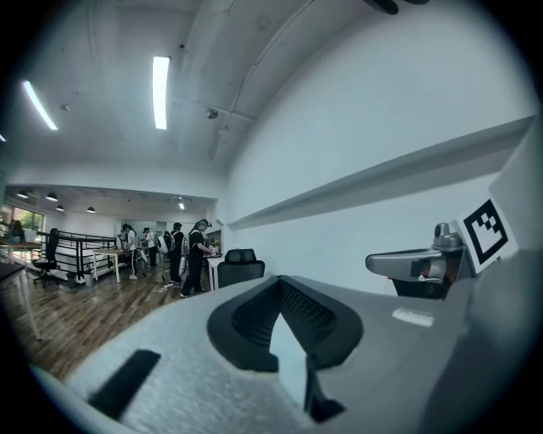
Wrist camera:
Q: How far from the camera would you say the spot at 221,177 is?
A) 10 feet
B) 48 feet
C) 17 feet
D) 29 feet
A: A) 10 feet
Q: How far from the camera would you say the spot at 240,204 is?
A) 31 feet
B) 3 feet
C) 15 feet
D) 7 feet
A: D) 7 feet
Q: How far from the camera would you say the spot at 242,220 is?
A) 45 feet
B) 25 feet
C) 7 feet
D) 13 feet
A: C) 7 feet
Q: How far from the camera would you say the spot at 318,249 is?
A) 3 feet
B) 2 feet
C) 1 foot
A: A) 3 feet
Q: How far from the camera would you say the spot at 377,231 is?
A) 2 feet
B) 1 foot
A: A) 2 feet
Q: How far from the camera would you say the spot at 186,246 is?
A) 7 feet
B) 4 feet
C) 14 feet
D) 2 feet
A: A) 7 feet
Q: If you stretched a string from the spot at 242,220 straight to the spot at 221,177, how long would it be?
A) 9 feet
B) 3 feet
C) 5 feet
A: C) 5 feet
